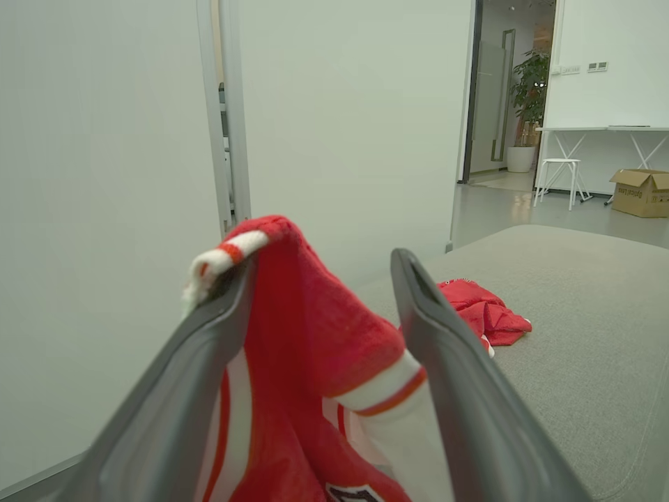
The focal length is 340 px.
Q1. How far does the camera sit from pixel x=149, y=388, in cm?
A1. ~6.1cm

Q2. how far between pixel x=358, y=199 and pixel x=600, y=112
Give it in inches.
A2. ~135.3in

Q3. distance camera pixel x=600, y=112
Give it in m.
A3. ~3.210m

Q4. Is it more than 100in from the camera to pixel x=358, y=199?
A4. No

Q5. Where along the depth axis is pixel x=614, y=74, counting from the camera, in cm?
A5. ~305.7cm

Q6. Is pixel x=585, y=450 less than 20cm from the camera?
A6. No

